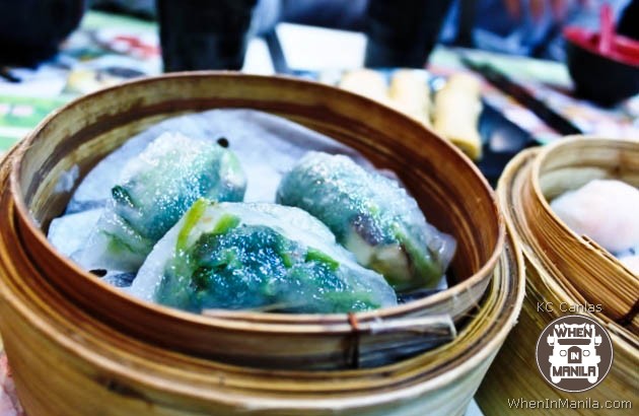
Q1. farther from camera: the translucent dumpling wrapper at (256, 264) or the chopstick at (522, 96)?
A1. the chopstick

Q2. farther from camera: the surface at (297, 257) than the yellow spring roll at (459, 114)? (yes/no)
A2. no

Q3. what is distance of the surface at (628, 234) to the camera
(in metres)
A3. 0.356 metres

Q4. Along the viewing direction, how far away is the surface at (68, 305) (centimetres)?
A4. 26.1 centimetres

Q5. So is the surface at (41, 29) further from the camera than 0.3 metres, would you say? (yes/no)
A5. yes

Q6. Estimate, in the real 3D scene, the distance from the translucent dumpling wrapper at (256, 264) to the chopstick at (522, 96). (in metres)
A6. 0.360 metres

